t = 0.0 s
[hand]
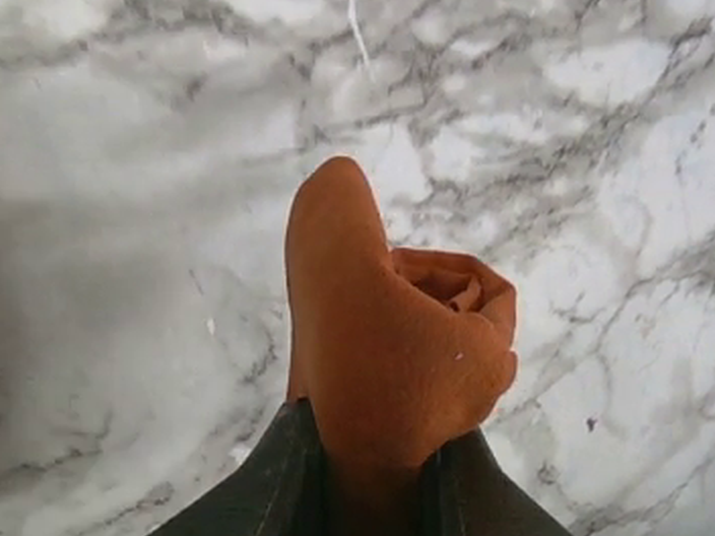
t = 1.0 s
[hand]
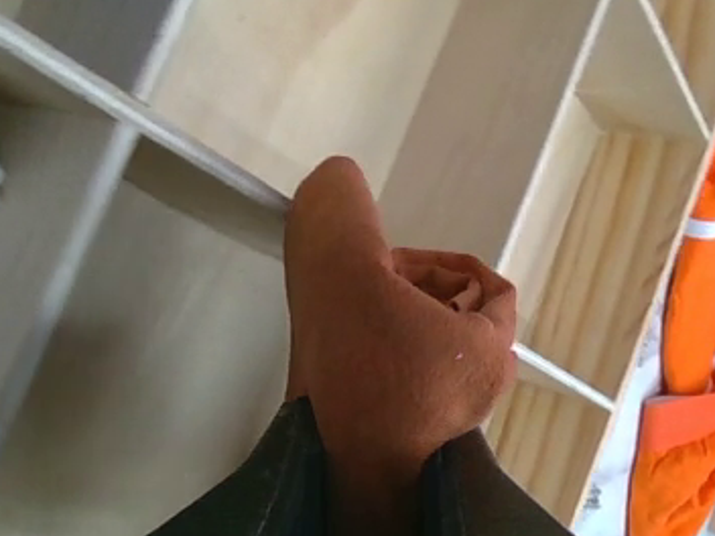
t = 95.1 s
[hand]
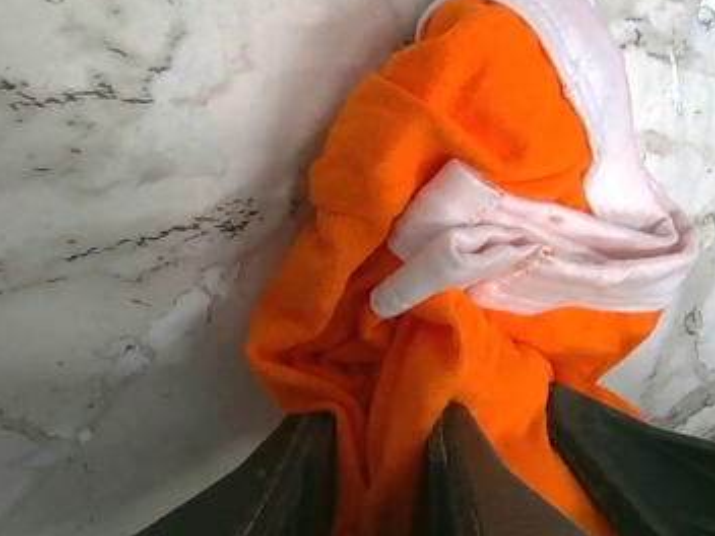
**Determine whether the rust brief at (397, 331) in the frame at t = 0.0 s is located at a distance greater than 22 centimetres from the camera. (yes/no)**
No.

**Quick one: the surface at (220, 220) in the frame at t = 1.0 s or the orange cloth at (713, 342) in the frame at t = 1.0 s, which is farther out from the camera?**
orange cloth at (713, 342) in the frame at t = 1.0 s

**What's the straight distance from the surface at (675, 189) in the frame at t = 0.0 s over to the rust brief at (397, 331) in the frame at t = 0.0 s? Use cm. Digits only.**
27.7

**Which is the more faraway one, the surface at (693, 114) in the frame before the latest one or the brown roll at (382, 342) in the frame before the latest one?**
surface at (693, 114) in the frame before the latest one

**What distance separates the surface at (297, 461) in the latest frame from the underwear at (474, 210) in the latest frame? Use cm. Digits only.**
5.2

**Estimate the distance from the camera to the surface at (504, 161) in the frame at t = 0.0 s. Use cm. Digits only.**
29.4

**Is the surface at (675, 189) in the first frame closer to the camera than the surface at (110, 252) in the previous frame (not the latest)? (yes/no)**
No.

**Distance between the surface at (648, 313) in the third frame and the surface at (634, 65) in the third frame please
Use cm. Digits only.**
5.7

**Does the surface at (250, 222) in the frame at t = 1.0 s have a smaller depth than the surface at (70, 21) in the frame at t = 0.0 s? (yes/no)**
Yes.

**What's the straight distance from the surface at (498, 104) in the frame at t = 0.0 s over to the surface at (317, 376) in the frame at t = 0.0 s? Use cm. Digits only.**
18.8

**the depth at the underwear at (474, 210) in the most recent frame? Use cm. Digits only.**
13.4

